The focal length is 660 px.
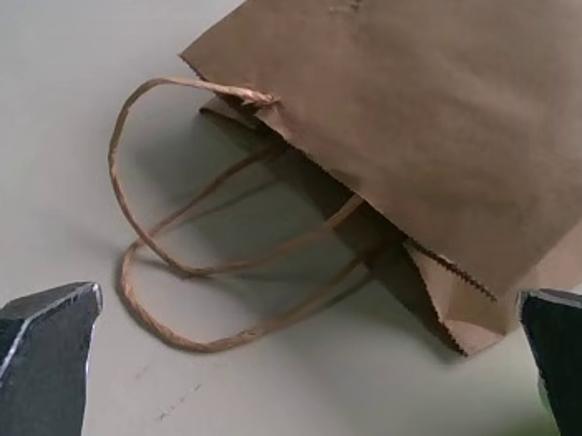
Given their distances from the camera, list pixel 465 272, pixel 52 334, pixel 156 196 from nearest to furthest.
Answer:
pixel 52 334, pixel 465 272, pixel 156 196

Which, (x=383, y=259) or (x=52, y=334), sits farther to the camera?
(x=383, y=259)

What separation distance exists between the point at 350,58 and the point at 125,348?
0.150 meters

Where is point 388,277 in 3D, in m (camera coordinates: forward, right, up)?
(0.270, 0.040, -0.025)

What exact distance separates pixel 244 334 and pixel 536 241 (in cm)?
10.9

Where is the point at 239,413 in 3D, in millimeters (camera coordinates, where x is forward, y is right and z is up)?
(228, -18, -69)

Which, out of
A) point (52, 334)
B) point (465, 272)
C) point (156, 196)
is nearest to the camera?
point (52, 334)

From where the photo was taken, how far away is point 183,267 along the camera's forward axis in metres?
0.268

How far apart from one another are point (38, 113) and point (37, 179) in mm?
51

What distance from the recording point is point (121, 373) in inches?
9.28

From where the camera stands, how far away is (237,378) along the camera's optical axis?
23.6 cm

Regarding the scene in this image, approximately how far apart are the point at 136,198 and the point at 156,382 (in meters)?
0.097

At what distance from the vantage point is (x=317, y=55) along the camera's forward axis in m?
0.287

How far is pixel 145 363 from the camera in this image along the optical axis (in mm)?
239

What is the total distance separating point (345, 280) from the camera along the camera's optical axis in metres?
0.269

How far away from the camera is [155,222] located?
288 millimetres

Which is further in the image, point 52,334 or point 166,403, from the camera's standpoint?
point 166,403

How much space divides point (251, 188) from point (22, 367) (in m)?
0.235

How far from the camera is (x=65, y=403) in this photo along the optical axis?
0.084 metres

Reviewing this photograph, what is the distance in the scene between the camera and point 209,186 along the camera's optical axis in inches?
11.91

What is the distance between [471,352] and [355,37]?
13.9cm

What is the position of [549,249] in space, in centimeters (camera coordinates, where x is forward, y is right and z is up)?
(20.6, 8.0, -1.0)
